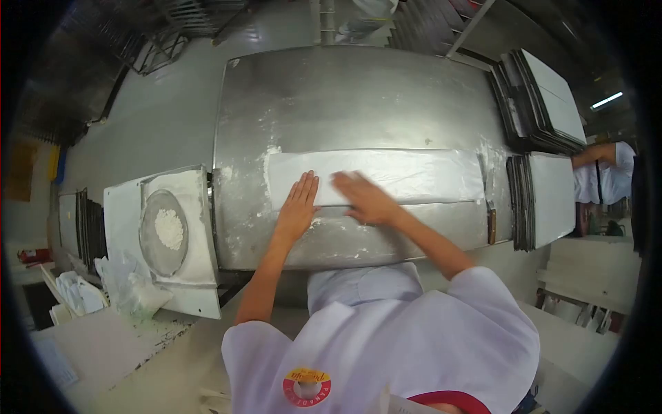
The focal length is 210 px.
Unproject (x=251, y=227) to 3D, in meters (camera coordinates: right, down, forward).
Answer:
(-0.193, 0.063, 0.529)

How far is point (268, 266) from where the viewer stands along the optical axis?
0.413 m

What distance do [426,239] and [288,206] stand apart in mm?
322

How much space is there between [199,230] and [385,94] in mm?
653

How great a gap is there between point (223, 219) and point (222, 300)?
1.093 feet

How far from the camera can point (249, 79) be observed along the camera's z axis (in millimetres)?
556

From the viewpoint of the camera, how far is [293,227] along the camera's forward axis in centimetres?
47.1

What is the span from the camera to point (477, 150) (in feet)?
1.749

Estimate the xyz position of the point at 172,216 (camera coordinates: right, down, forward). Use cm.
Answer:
(-44.8, 3.8, 50.3)

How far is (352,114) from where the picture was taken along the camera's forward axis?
0.548 meters

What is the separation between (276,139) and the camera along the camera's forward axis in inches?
21.26

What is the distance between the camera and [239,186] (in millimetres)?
535

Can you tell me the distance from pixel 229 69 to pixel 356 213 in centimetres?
63.0

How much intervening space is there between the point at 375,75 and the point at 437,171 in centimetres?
32.7

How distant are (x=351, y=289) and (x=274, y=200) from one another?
293 millimetres

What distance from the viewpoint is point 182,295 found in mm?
496

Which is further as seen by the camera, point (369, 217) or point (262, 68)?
point (262, 68)

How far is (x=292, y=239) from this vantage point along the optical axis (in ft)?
1.532

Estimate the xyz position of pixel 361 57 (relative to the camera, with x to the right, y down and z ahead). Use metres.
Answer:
(0.109, -0.437, 0.517)
